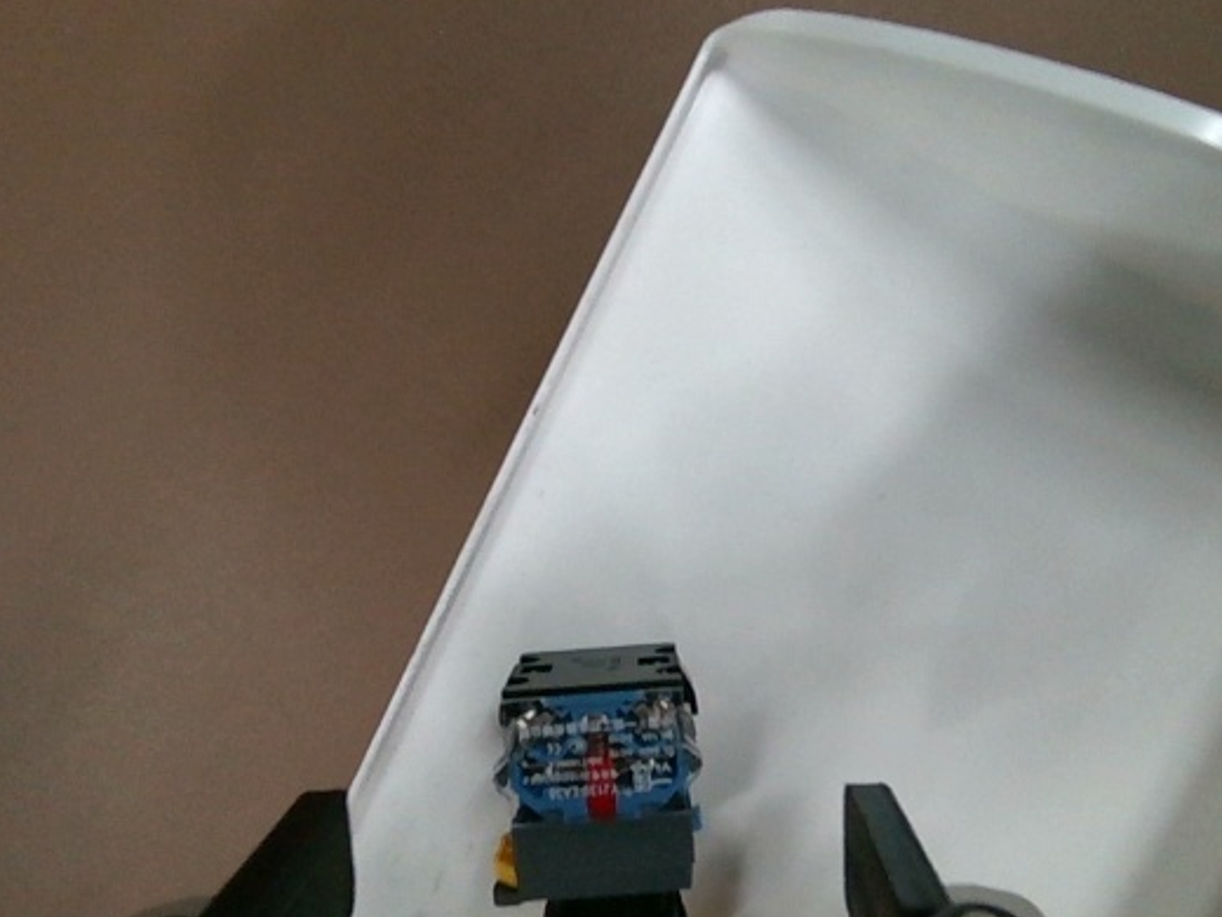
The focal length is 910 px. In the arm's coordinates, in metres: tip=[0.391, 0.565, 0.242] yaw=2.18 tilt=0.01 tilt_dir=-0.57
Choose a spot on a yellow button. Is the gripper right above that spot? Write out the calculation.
Yellow button: at (600, 788)
Where the gripper would land: (602, 788)
Error right in the picture: about -0.001 m
Error up in the picture: about -0.001 m
Picture right, in the arm's axes = (cos(yaw), sin(yaw)) = (cos(2.18), sin(2.18)) = (-0.572, 0.820)
Picture up, in the arm's axes = (-sin(yaw), cos(yaw)) = (-0.820, -0.572)
Move = error right * picture right + error up * picture up = -0.001 * (-0.572, 0.820) + (-0.001) * (-0.820, -0.572) = (0.001, 0.000) m
New position = tip + move = (0.391, 0.565) + (0.001, 0.000) = (0.392, 0.565) m
Length of the move = sqrt(0.001^2 + 0.000^2) = 0.001 m
Lined up (within 0.02 m)? 0.001 < 0.02, so yes
